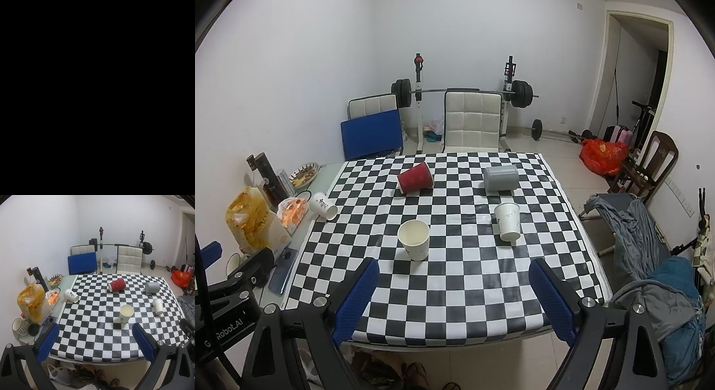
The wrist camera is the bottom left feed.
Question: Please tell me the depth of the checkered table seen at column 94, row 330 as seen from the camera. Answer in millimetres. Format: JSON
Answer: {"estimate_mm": 454}

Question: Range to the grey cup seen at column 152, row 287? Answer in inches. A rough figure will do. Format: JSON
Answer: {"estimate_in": 23}

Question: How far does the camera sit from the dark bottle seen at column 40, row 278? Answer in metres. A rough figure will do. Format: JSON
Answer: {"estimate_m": 0.54}

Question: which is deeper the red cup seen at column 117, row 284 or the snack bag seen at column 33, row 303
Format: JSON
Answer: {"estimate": "red cup"}

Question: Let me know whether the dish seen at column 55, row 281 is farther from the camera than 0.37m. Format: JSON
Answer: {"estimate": true}

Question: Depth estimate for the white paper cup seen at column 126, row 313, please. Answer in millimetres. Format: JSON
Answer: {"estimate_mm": 430}

